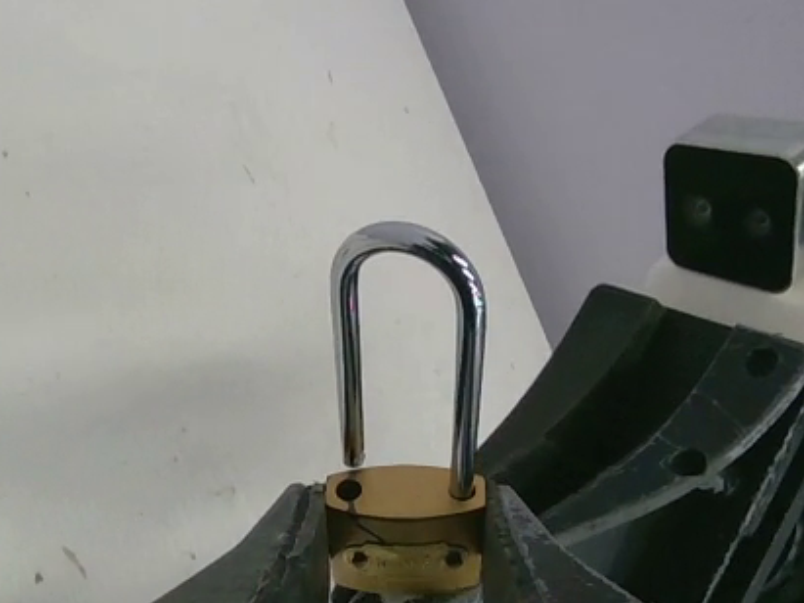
width of the brass padlock at (402, 521) (m):
0.024
sensor-to-brass padlock at (402, 521) distance (m):
0.135
the steel shackle at (380, 237) z distance from camera (m):
0.115
